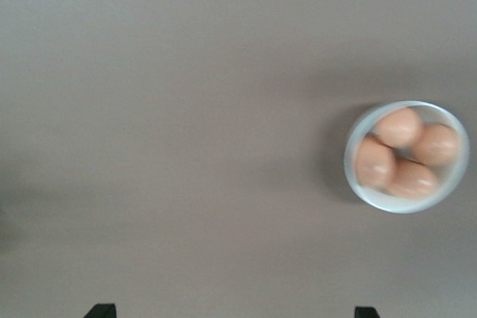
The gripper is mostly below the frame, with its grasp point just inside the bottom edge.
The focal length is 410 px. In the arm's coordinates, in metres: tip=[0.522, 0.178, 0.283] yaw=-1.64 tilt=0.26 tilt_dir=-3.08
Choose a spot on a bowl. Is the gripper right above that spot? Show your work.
Bowl: pixel (449, 174)
Spot straight below the gripper: (242, 127)
Offset right in the image ~ 0.214 m
Offset up in the image ~ -0.044 m
Image right, in the arm's axes = (cos(yaw), sin(yaw)) = (cos(-1.64), sin(-1.64)) = (-0.069, -0.998)
Image up, in the arm's axes = (-sin(yaw), cos(yaw)) = (0.998, -0.069)
Move = offset right * image right + offset up * image up = 0.214 * (-0.069, -0.998) + (-0.044) * (0.998, -0.069) = (-0.059, -0.211) m
Goal = tip + move = (0.522, 0.178) + (-0.059, -0.211) = (0.463, -0.033) m
Distance to move = sqrt((-0.059)**2 + (-0.211)**2) = 0.219 m
Lined up (within 0.02 m)? 0.219 >= 0.02, so no
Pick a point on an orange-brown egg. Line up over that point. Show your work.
Orange-brown egg: pixel (414, 181)
Spot straight below the gripper: (242, 127)
Offset right in the image ~ 0.174 m
Offset up in the image ~ -0.048 m
Image right, in the arm's axes = (cos(yaw), sin(yaw)) = (cos(-1.64), sin(-1.64)) = (-0.069, -0.998)
Image up, in the arm's axes = (-sin(yaw), cos(yaw)) = (0.998, -0.069)
Move = offset right * image right + offset up * image up = 0.174 * (-0.069, -0.998) + (-0.048) * (0.998, -0.069) = (-0.060, -0.170) m
Goal = tip + move = (0.522, 0.178) + (-0.060, -0.170) = (0.462, 0.008) m
Distance to move = sqrt((-0.060)**2 + (-0.170)**2) = 0.180 m
Lined up before moving (within 0.02 m)? 0.180 >= 0.02, so no
